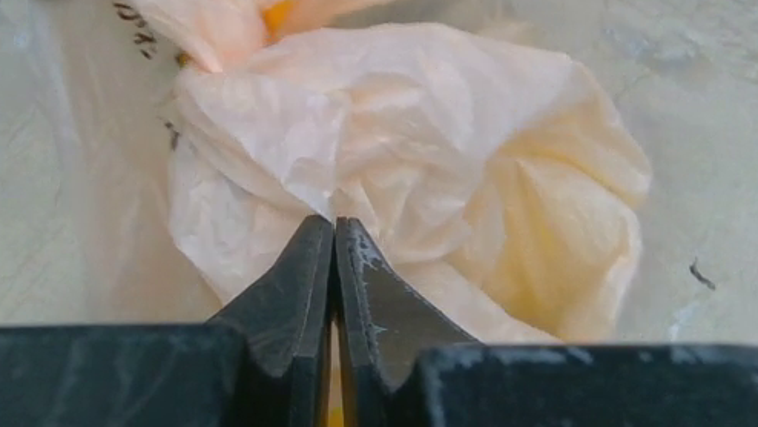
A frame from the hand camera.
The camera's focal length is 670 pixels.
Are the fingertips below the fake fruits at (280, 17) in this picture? yes
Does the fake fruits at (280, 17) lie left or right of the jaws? left
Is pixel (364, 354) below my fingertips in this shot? yes
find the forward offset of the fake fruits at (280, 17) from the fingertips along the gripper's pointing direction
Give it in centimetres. 7.7
